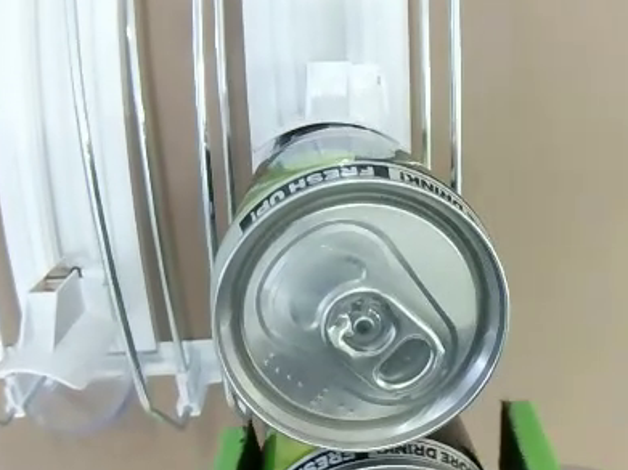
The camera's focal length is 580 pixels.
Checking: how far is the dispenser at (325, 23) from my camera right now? 0.219 metres.
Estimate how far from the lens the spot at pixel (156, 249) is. 0.248 metres.
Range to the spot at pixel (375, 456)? 0.109 metres.
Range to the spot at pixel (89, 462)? 0.290 metres.
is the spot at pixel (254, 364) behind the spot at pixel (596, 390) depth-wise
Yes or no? No.
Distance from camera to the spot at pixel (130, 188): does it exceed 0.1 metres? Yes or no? Yes.
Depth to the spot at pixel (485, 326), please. 0.103 metres.
